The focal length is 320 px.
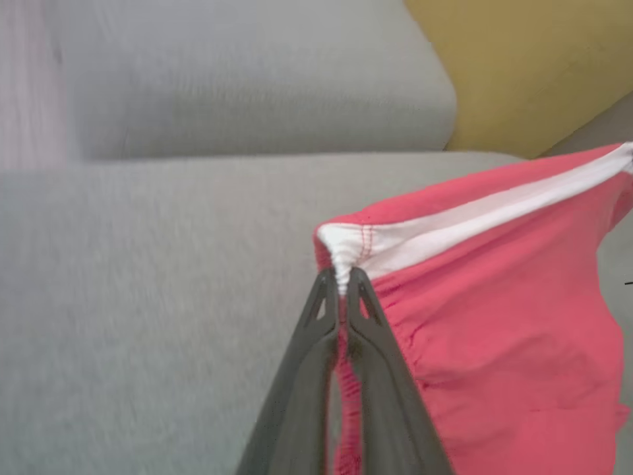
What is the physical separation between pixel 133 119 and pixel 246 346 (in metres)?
0.28

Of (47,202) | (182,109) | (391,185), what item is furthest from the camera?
(182,109)

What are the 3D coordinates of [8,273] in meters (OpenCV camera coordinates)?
(-0.158, 0.018, 0.170)

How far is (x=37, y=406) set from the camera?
14.5cm

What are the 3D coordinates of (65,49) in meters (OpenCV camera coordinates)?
(-0.241, -0.181, 0.322)

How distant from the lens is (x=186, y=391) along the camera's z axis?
0.17 metres

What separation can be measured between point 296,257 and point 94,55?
11.29 inches

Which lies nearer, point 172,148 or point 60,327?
point 60,327

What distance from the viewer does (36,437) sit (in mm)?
139

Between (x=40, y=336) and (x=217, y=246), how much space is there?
101mm

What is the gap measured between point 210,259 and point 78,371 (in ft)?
0.29

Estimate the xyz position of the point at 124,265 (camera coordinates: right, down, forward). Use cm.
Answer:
(-11.1, 1.6, 19.3)

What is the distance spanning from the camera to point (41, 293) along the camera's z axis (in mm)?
170

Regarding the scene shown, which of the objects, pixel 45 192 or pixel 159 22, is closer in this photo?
pixel 45 192

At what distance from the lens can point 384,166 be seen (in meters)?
0.34

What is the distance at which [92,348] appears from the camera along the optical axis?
0.540ft

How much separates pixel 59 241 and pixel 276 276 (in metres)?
0.12

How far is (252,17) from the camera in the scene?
0.41m

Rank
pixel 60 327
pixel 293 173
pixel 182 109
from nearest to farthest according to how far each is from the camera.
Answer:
pixel 60 327 → pixel 293 173 → pixel 182 109

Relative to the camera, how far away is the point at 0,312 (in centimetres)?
15.9

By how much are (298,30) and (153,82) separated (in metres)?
0.21

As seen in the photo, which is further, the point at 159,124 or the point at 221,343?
the point at 159,124

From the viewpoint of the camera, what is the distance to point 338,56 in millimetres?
463
